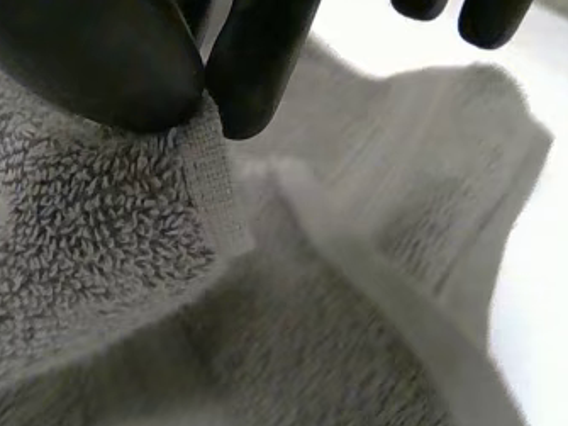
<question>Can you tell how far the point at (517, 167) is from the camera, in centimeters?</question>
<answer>around 42.0 cm</answer>
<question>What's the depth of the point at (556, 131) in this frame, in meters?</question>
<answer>around 0.473 m</answer>
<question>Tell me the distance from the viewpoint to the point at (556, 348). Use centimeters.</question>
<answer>around 32.4 cm</answer>
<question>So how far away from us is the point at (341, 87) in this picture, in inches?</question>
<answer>around 17.2 in</answer>
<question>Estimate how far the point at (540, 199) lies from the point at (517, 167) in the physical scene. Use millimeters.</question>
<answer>around 26 mm</answer>
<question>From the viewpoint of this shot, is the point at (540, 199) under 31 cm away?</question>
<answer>no</answer>
